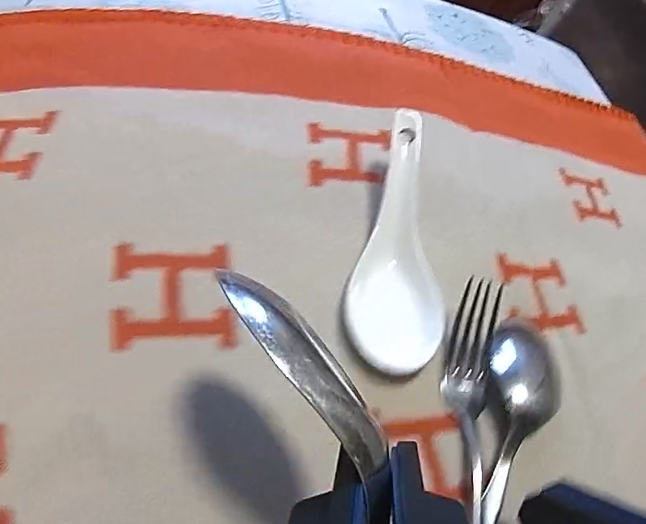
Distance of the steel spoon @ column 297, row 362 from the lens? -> 106 millimeters
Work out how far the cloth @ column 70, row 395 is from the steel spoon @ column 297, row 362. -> 93 millimeters
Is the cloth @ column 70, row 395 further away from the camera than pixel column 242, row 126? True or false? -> False
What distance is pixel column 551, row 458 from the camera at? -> 184 millimeters
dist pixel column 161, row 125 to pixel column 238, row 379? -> 129 millimeters
